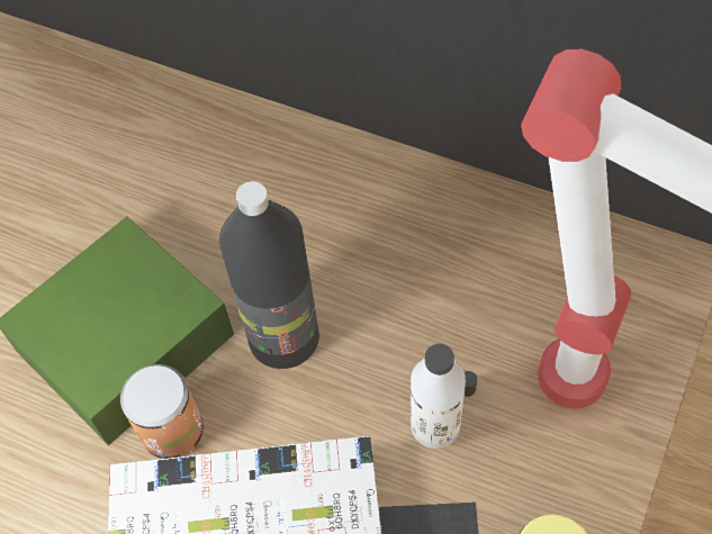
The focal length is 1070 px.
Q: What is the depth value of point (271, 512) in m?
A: 1.149 m
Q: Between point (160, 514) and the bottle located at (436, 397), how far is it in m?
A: 0.326 m
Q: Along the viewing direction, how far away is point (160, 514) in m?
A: 1.154 m
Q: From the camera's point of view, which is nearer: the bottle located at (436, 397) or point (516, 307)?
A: The bottle located at (436, 397)
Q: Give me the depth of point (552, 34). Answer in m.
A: 1.171 m
